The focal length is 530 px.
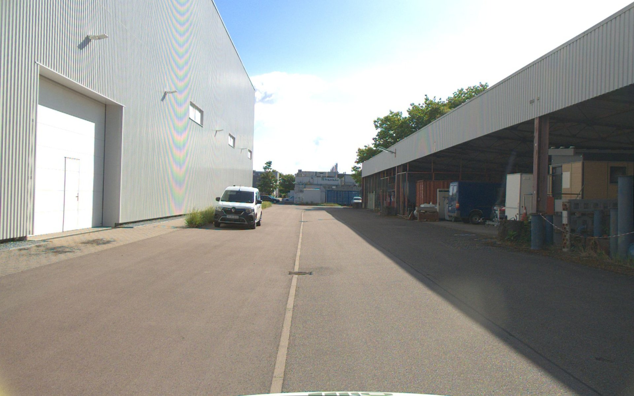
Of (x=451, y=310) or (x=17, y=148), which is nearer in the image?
(x=451, y=310)

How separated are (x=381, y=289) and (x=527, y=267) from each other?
4.22 metres

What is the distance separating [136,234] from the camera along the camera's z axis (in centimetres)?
1783

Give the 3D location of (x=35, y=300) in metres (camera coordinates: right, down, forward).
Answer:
(-3.82, 1.34, 7.10)

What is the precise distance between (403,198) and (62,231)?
27834 millimetres

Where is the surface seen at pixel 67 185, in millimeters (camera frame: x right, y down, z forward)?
(-8158, -279, 17095)

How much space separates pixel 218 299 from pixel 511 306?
423 centimetres

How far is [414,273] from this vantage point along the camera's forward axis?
10.7 m

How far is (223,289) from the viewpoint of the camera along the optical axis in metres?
8.76

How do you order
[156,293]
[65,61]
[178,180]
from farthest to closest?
[178,180]
[65,61]
[156,293]

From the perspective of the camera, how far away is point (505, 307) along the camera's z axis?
24.2 ft

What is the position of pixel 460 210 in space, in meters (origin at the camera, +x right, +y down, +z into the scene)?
(7.63, 0.80, 29.51)

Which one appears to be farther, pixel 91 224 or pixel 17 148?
pixel 91 224

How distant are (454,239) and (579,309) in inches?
465

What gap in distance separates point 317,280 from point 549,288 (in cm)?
407

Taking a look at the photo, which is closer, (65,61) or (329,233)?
(65,61)

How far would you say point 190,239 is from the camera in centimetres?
1743

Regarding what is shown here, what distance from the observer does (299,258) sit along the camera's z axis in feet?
45.1

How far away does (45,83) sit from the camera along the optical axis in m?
15.5

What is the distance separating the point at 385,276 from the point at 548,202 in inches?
346

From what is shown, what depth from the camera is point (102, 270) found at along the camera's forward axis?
33.1 feet

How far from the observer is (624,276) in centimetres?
1029

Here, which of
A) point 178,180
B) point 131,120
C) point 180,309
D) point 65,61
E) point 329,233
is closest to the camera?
point 180,309
